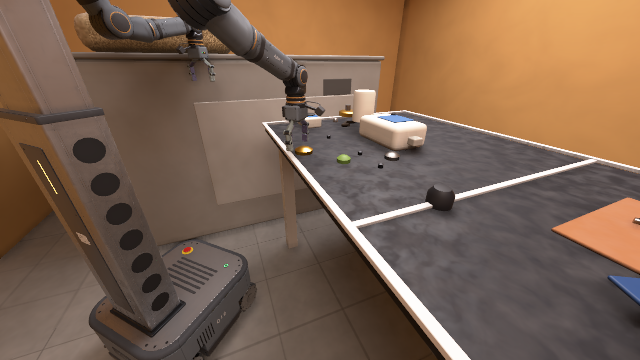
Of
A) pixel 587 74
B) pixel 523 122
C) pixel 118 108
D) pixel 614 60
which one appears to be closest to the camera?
pixel 118 108

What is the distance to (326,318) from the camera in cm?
105.0

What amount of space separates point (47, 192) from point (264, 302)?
0.881m

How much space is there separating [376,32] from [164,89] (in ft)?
7.919

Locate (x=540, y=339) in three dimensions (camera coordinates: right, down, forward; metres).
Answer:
(0.254, 0.183, 0.266)

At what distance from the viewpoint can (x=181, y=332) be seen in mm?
756

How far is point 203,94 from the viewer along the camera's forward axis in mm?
1202

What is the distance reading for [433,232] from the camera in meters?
0.434

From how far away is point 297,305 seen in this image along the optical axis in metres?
1.106

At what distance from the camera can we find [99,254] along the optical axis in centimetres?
62.4

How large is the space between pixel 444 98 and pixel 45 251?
3.372 m

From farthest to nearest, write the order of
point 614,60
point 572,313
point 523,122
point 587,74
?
point 523,122, point 587,74, point 614,60, point 572,313

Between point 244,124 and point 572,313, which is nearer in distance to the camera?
point 572,313

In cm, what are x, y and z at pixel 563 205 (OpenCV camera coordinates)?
(54.4, 5.7, 51.7)

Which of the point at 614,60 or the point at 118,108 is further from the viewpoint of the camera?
the point at 614,60

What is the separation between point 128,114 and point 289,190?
0.860m

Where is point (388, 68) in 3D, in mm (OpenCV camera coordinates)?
(856, -1393, 2892)

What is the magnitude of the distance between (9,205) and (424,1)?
3.791 m

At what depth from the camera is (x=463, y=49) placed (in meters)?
2.118

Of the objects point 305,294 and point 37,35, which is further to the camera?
point 305,294

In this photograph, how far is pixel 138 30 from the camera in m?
0.811

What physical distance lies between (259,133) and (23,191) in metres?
1.729

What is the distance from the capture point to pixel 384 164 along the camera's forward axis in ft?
2.382
